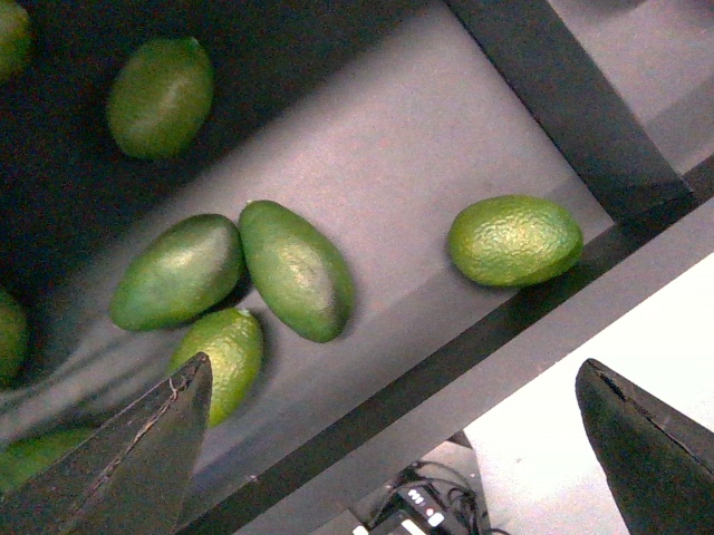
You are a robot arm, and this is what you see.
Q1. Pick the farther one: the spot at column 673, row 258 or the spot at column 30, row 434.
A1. The spot at column 30, row 434.

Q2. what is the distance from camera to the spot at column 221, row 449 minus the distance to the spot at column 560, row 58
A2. 4.4 cm.

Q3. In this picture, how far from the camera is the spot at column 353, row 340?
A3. 30.4 cm.

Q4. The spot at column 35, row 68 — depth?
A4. 29.9 cm.

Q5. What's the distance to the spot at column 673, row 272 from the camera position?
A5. 23.1 cm.

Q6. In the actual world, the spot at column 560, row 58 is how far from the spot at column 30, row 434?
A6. 41.9 cm.

